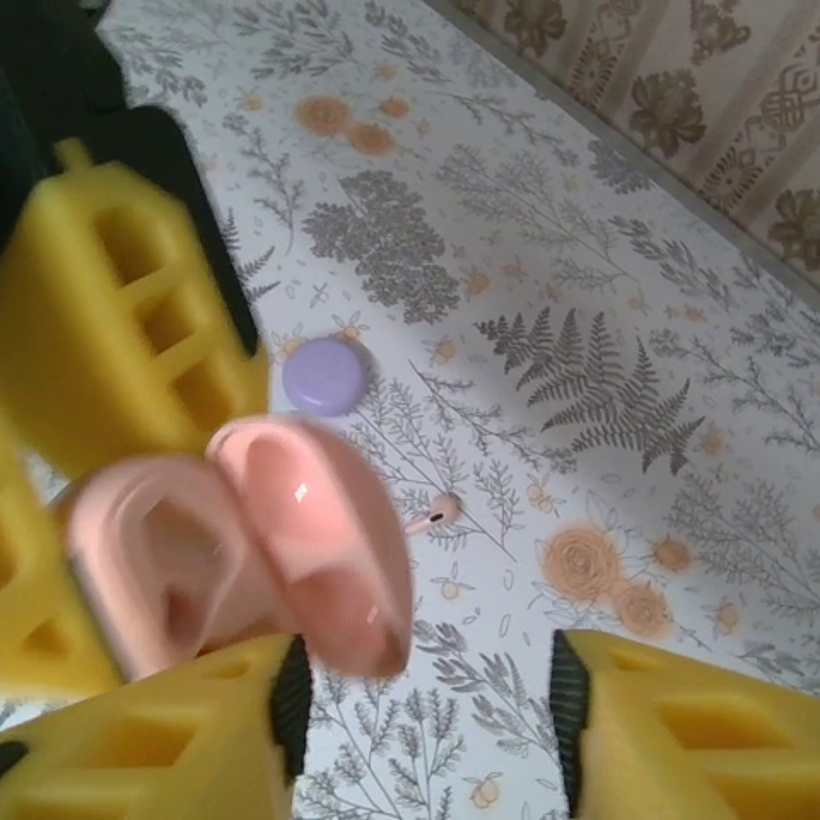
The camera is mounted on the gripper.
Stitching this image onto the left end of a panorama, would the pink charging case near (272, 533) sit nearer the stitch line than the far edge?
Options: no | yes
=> no
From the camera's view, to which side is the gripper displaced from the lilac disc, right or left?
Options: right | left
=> right
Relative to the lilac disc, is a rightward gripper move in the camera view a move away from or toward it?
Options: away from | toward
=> away from
